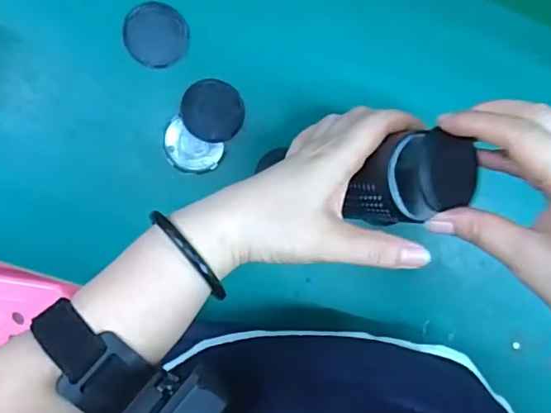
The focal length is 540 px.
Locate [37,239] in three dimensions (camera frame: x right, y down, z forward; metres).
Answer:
(-0.188, 0.026, 0.437)

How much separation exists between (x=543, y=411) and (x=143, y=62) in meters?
0.465

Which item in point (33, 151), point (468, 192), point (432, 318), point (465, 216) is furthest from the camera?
point (432, 318)

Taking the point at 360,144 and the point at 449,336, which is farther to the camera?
the point at 449,336

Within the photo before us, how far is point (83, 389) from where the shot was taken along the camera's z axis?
25.7cm

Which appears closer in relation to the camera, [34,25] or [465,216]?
[465,216]

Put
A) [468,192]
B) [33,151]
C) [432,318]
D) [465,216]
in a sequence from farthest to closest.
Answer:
[432,318], [33,151], [468,192], [465,216]

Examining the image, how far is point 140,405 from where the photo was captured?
0.284 metres

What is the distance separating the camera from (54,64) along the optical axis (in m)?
0.444

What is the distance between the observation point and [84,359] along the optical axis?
26.0cm

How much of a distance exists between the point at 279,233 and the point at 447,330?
275 mm

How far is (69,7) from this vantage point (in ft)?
1.467

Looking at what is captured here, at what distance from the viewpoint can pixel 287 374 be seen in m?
0.343

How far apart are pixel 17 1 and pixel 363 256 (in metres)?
0.352

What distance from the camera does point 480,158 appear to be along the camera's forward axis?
0.313m

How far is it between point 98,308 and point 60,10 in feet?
0.936

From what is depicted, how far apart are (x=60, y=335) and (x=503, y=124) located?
23.6 cm

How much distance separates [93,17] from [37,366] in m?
0.300

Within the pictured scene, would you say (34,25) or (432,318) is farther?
(432,318)

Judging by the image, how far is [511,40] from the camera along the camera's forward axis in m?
0.481

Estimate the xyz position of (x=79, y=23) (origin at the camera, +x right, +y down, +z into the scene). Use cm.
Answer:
(-15.8, -14.8, 44.6)

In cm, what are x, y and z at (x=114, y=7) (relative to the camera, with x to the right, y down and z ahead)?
(-13.1, -16.2, 44.8)

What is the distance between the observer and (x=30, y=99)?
442 millimetres
